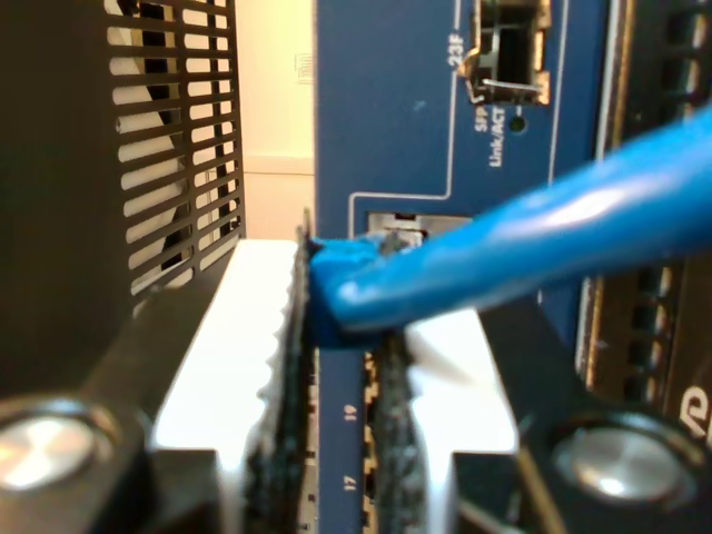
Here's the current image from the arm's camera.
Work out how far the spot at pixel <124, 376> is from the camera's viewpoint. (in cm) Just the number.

8

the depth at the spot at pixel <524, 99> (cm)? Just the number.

11

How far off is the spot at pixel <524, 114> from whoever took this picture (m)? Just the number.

0.12

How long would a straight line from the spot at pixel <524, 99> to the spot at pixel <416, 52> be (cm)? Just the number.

2

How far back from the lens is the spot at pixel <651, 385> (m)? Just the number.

0.12

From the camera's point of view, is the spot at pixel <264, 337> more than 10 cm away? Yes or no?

No

